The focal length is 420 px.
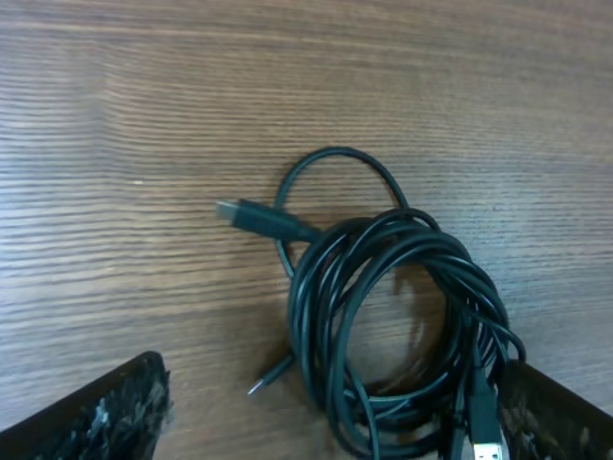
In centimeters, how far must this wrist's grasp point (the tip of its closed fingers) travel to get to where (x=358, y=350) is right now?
9.1

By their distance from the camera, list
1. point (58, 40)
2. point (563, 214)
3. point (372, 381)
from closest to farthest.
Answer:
point (58, 40)
point (372, 381)
point (563, 214)

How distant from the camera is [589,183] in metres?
0.223

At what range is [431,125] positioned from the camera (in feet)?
0.639

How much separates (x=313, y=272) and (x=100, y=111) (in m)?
0.097

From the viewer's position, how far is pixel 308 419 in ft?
0.578

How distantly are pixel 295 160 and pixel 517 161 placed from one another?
0.120 metres

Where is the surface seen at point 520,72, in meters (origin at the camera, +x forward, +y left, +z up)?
(0.210, -0.113, 0.084)

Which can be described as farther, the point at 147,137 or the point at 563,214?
the point at 563,214

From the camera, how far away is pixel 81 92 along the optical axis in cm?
15.5

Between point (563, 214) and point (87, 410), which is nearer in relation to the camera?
point (87, 410)

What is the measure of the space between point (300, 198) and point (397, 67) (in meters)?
0.078

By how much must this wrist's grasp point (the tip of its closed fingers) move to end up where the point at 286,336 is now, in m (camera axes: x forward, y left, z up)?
(0.079, 0.015, -0.010)

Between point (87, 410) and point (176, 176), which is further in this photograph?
point (176, 176)

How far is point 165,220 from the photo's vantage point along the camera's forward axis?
6.38 inches

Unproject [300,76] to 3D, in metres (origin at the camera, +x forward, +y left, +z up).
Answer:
(0.178, 0.002, 0.066)

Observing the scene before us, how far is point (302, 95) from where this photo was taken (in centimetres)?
17.7

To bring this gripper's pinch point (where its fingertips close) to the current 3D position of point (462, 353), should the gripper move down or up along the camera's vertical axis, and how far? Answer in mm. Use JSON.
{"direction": "down", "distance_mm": 21}

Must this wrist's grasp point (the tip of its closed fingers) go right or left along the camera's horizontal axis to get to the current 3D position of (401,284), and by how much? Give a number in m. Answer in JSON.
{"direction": "right", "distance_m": 0.038}

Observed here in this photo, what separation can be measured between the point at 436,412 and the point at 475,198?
103 millimetres

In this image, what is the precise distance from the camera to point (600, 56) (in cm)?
22.7

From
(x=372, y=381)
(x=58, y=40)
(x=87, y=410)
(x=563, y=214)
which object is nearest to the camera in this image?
(x=87, y=410)

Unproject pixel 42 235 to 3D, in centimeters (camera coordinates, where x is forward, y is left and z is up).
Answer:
(15.1, 9.2, -0.2)

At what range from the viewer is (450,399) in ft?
0.585

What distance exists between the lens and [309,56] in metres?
0.179

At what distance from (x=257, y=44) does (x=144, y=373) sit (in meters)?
0.137

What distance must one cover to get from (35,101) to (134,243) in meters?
0.059
